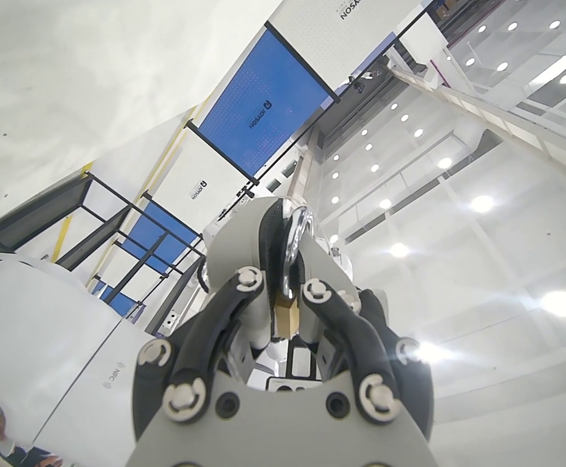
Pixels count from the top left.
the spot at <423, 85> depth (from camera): 975.1 cm
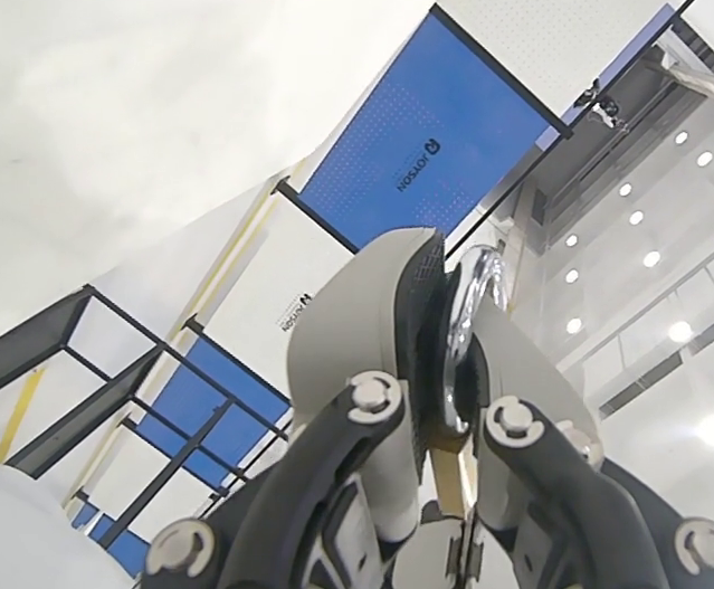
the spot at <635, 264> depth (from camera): 1008.3 cm
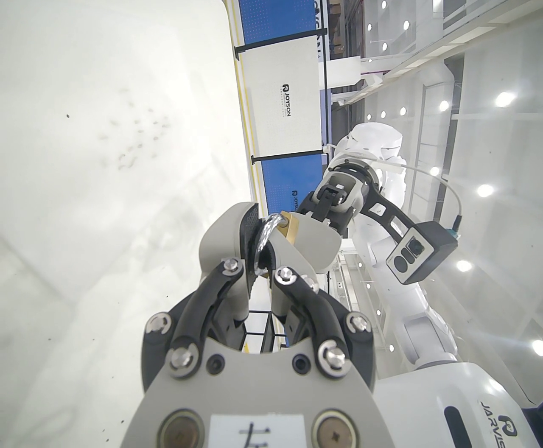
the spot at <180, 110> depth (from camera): 28.9 cm
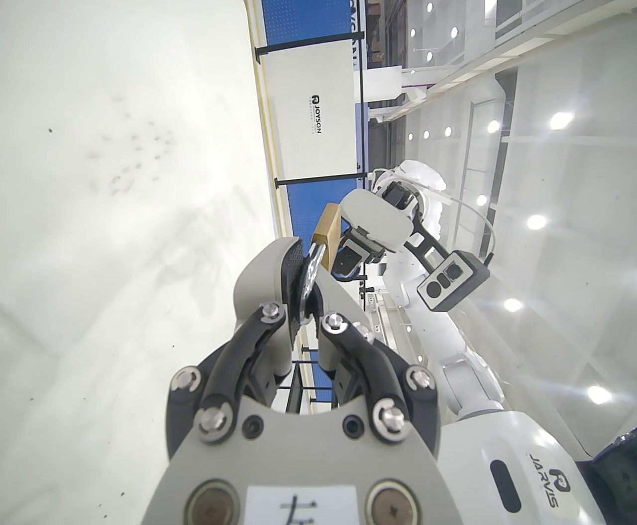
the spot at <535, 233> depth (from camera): 662.0 cm
